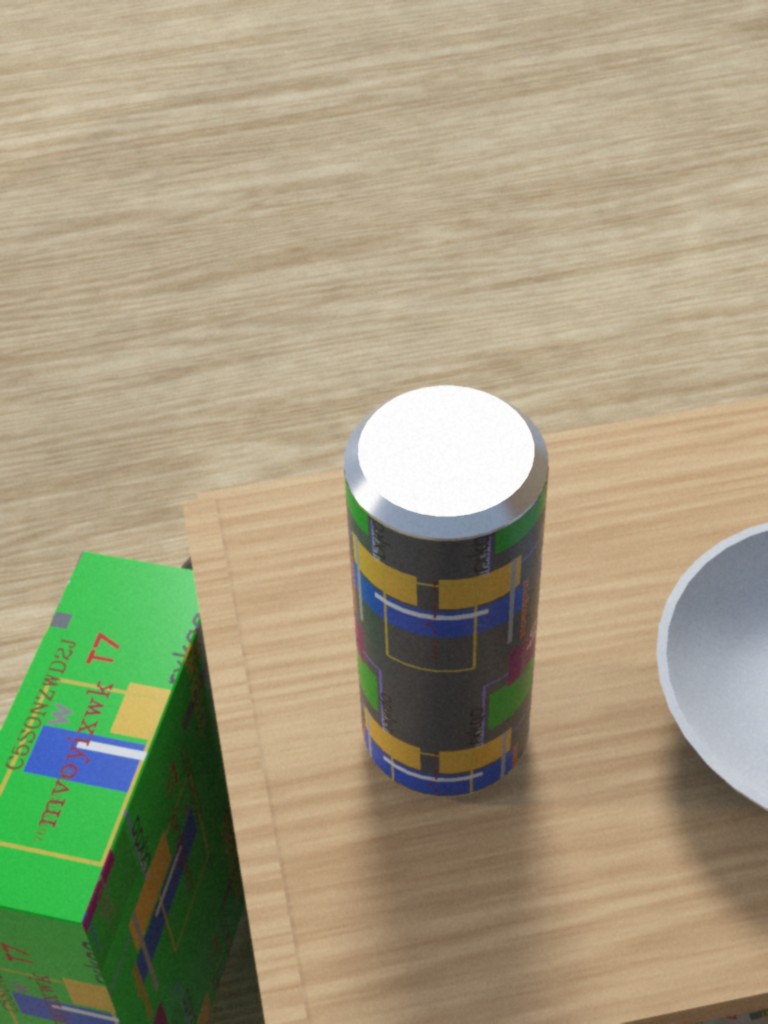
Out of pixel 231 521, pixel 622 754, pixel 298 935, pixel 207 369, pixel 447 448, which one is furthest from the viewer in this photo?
pixel 207 369

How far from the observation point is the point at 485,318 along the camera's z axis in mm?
1961

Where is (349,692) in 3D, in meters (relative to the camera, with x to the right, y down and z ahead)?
(-0.011, 0.059, 0.526)

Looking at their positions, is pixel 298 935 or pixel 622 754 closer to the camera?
pixel 298 935

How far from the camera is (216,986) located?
76.7 cm

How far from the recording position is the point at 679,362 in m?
1.903

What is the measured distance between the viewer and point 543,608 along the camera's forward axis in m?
0.546

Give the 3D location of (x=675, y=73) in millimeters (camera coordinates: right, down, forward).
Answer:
(412, -620, 2276)

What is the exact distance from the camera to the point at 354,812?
498 mm

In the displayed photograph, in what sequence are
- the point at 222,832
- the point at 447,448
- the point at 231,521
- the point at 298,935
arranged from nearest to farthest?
the point at 447,448
the point at 298,935
the point at 231,521
the point at 222,832

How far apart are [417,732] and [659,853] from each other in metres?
0.084

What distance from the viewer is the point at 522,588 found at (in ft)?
1.410

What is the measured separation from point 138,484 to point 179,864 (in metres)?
1.167

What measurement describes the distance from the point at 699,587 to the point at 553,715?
63 millimetres

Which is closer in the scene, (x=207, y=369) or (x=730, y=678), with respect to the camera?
(x=730, y=678)

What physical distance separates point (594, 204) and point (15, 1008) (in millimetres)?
1634

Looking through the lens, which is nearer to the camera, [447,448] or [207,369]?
[447,448]

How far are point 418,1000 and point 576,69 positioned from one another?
2003 millimetres

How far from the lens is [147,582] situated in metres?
0.649

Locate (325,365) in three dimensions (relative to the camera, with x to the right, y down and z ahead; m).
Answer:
(-0.070, -0.174, 1.917)

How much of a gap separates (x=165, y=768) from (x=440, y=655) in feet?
0.715

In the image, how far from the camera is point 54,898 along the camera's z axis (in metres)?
0.560

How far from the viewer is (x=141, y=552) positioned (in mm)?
1739
